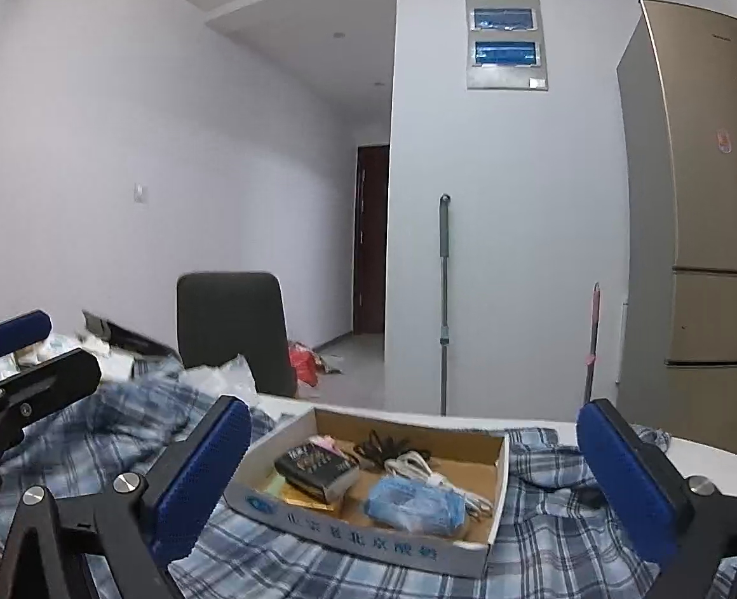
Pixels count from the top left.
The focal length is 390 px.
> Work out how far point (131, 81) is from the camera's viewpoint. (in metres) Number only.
1.497
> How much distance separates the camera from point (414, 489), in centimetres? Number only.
28.9
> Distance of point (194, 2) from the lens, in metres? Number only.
1.680
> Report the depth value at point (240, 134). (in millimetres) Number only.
2438
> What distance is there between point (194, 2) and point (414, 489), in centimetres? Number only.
263.4
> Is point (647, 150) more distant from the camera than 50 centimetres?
yes
